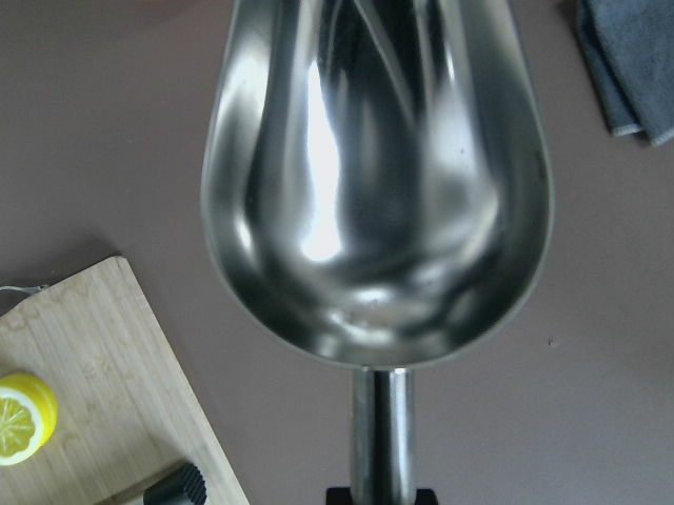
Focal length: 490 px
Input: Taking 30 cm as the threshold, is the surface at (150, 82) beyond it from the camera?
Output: yes
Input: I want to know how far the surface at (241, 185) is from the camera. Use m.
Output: 0.151 m
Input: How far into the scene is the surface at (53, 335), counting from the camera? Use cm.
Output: 36.7 cm
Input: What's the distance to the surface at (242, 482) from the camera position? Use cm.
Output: 38.4 cm
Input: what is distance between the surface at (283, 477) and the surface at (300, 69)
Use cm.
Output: 33.2 cm
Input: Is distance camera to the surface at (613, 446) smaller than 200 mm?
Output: no
